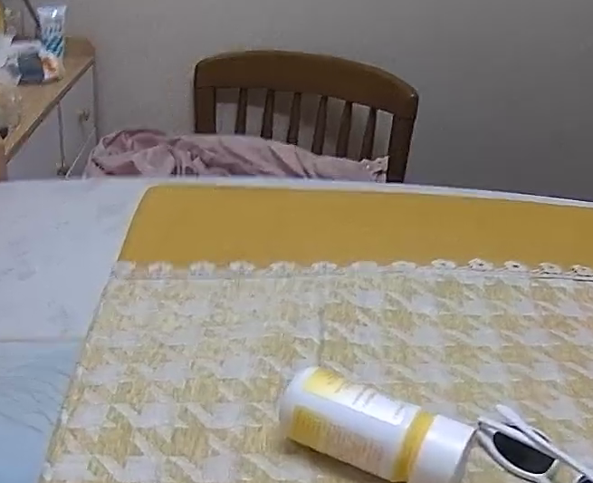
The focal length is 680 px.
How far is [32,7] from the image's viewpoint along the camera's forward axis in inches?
44.71

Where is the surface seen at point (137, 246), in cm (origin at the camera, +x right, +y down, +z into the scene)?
(-14.6, 0.1, 61.3)

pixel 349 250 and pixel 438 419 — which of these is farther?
pixel 349 250

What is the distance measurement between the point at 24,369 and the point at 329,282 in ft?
0.835

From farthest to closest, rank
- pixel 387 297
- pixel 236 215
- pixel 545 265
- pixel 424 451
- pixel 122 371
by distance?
1. pixel 236 215
2. pixel 545 265
3. pixel 387 297
4. pixel 122 371
5. pixel 424 451

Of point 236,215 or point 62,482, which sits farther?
point 236,215

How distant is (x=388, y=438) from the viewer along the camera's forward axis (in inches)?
13.81

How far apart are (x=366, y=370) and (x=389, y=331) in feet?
0.181

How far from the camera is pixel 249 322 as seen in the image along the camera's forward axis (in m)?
0.507

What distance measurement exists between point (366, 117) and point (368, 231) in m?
0.698

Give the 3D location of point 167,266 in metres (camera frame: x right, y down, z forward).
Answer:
(-0.112, 0.020, 0.580)

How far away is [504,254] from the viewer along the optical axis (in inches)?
24.92

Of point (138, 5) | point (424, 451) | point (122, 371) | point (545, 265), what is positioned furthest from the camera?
point (138, 5)

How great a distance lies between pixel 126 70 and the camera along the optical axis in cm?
134.2

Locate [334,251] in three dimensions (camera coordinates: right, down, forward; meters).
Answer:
(0.034, 0.009, 0.618)

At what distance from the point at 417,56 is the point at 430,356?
102.5 cm

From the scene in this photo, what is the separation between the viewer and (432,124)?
1449mm

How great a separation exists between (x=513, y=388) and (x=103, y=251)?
37.8 cm

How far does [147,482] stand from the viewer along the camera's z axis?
0.362 metres

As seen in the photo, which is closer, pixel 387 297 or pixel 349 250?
pixel 387 297

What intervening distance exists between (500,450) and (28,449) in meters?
0.295

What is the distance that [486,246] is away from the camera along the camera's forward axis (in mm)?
647

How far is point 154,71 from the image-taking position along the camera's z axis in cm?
134.8
